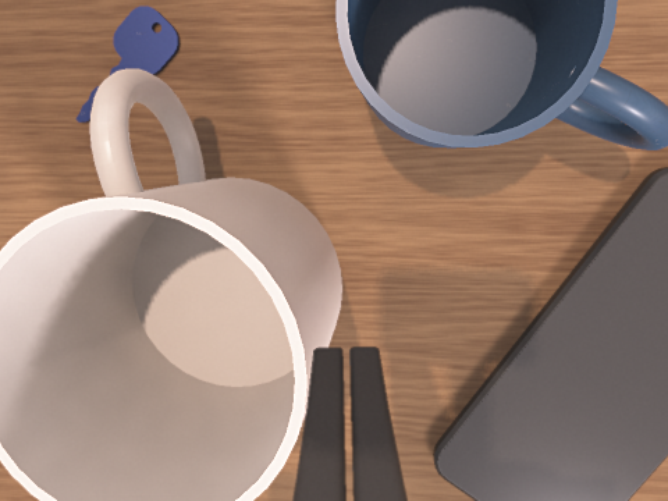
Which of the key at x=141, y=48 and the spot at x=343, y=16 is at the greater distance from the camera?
The key at x=141, y=48
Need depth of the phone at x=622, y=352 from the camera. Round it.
About 10 inches
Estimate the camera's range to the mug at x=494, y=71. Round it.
About 9 inches
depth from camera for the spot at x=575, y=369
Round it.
About 10 inches
